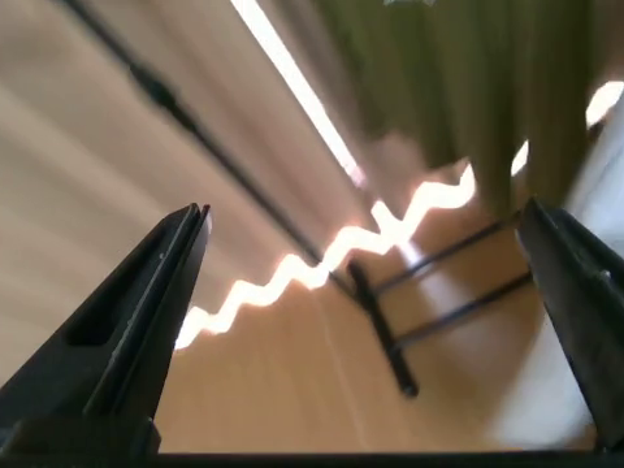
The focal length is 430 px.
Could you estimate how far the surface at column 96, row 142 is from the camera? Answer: 79 centimeters from the camera.
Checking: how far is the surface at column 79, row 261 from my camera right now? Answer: Roughly 102 centimeters from the viewpoint.
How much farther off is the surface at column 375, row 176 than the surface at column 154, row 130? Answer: It's 25 centimeters farther away.
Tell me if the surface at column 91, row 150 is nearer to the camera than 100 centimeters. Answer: yes
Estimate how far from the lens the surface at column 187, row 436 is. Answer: Somewhere near 128 centimeters.
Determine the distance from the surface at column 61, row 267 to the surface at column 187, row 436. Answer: About 64 centimeters apart.
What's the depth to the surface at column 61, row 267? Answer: Roughly 101 centimeters from the viewpoint.
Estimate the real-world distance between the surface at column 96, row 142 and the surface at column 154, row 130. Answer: My estimate is 11 centimeters.
